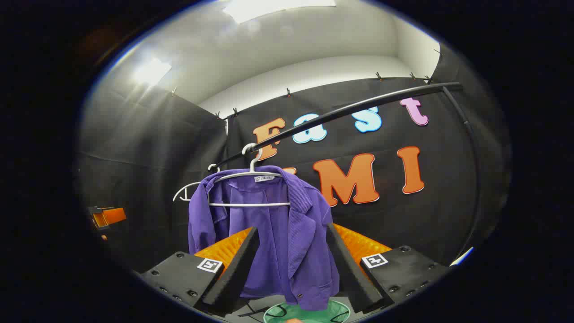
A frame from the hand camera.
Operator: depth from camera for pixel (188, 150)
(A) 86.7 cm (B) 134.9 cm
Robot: A
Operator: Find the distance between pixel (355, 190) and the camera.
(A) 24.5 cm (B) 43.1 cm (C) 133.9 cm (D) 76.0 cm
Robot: D
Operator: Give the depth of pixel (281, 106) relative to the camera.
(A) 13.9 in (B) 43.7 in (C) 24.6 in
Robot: B
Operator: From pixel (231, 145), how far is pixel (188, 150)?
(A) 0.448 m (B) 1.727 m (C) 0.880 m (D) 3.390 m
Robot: A
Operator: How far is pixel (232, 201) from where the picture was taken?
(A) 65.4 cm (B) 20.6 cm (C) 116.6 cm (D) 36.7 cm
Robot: D
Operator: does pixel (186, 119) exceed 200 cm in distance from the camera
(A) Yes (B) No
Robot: B
